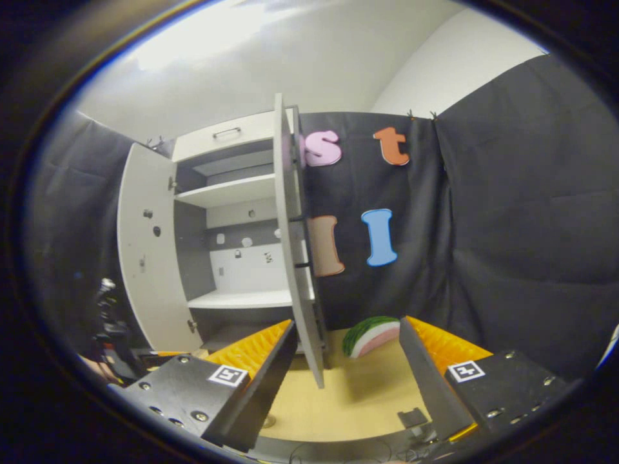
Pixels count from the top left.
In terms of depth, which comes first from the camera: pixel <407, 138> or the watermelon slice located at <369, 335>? the watermelon slice located at <369, 335>
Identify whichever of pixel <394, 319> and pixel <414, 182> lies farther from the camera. pixel <414, 182>
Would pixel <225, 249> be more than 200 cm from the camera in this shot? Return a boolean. false
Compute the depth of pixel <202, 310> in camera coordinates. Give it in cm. about 71.8 cm
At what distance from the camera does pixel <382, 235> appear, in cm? about 96.6 cm
